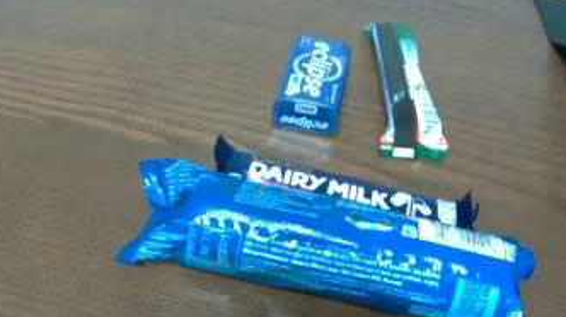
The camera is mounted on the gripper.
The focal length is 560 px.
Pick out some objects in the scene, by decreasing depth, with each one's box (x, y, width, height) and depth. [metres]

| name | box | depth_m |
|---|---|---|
| blue mint box | [273, 36, 78, 100] | 0.338 |
| blue snack package | [215, 136, 264, 92] | 0.278 |

